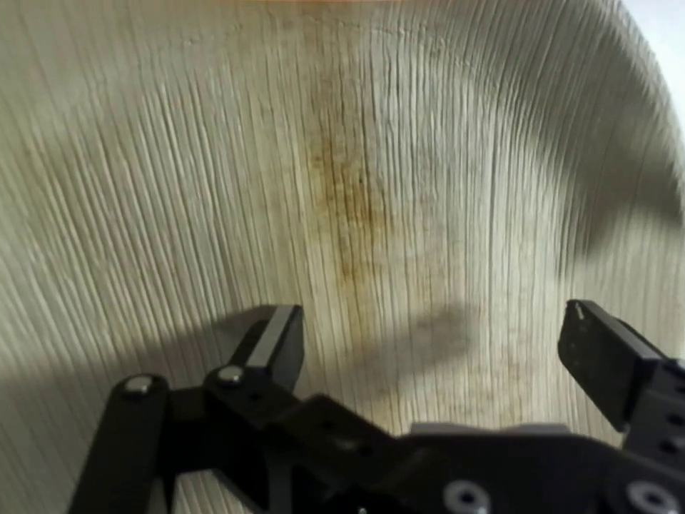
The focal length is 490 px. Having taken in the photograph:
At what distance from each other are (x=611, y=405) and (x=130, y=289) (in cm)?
13.6

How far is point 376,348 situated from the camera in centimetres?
16.7

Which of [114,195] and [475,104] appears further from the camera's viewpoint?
[475,104]

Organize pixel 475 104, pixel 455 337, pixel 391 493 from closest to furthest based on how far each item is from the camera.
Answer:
1. pixel 391 493
2. pixel 475 104
3. pixel 455 337

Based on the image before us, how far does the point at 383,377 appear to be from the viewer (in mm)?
171

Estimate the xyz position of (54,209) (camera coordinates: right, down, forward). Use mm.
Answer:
(-76, -13, 127)

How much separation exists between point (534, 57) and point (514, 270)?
0.222 ft

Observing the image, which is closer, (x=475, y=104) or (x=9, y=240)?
(x=9, y=240)

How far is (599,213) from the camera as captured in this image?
166 millimetres

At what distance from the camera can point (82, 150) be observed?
126mm

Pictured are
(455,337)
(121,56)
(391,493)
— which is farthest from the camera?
(455,337)

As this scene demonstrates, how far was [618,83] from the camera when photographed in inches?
6.01

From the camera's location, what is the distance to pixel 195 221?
138mm

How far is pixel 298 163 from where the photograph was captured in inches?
5.67

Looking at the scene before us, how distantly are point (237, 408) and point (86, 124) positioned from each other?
0.083 meters

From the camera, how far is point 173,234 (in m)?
0.137

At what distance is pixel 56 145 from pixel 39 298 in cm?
4.2

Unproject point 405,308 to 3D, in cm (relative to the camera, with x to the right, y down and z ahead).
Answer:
(2.1, 1.7, 16.5)

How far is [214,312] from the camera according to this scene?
147 millimetres

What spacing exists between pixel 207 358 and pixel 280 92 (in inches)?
3.25

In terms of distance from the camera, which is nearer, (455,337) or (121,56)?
(121,56)

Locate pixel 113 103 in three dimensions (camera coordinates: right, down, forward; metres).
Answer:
(-0.060, -0.040, 0.126)

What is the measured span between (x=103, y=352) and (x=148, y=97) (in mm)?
73
